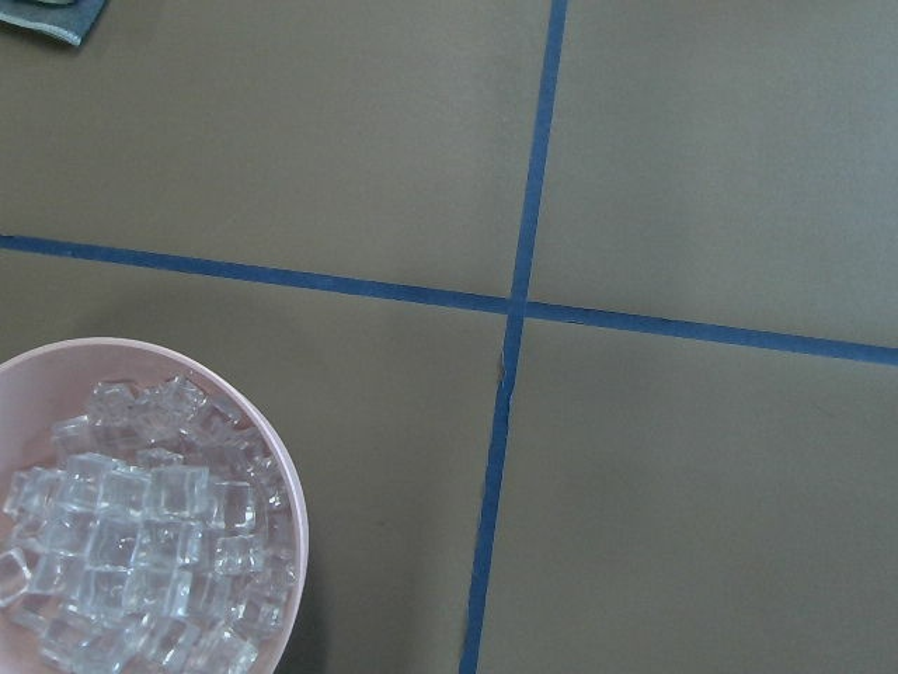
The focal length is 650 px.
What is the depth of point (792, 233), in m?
0.395
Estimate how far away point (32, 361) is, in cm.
31.4
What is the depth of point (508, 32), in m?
0.424
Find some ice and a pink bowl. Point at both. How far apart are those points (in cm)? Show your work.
Ice: at (176, 494), depth ≈ 33.7 cm
Pink bowl: at (45, 382), depth ≈ 33.4 cm
Gap across the image ≈ 8.8 cm
Depth gap = 33.7 − 33.4 = 0.3 cm
Distance = √(gap across the image² + depth gap²) = √(8.8² + 0.3²) = 8.8 cm
